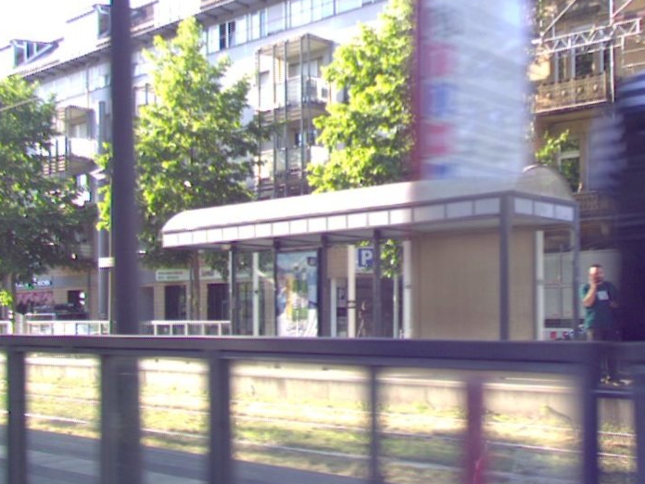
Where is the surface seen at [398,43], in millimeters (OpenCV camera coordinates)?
(184, -460, 2241)

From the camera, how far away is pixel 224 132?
1484 inches

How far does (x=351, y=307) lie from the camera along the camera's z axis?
56.9 feet

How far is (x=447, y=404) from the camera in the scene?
12.7 m

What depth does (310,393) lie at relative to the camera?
577 inches

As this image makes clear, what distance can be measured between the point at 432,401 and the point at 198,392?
5.31 m

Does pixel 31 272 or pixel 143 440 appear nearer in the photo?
pixel 143 440

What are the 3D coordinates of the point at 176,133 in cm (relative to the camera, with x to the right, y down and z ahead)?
(-546, -392, 3578)

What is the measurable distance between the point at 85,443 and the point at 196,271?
2844 cm

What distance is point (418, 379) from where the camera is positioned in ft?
47.9

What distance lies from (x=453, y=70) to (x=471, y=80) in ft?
0.51

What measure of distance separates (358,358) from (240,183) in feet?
65.2

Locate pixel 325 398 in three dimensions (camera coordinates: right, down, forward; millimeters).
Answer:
(65, 2384, 14383)

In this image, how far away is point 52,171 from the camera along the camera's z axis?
53148 millimetres

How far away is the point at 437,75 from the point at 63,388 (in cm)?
1675

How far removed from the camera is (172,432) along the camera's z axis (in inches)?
430

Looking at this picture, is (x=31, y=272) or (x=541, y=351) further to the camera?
(x=31, y=272)

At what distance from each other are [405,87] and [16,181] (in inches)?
2316

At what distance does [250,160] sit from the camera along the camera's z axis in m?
42.4

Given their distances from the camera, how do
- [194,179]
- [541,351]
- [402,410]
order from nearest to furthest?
[541,351]
[402,410]
[194,179]

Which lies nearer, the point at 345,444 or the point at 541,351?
the point at 541,351

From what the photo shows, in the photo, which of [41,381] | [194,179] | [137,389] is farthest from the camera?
[194,179]

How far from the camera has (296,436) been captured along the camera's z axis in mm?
9965
